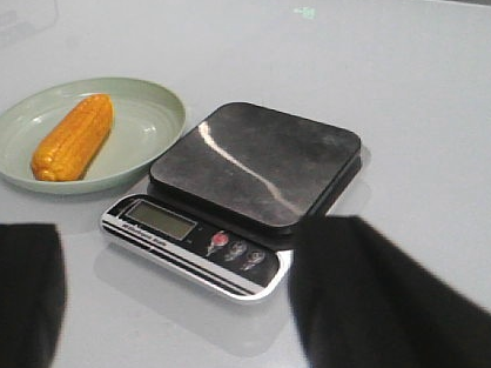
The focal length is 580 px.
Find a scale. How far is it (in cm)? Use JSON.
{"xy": [256, 169], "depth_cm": 45.6}
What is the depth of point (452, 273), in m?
0.401
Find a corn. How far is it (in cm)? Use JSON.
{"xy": [64, 155], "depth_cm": 49.9}
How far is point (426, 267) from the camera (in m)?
0.407
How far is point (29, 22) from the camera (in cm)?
92.4
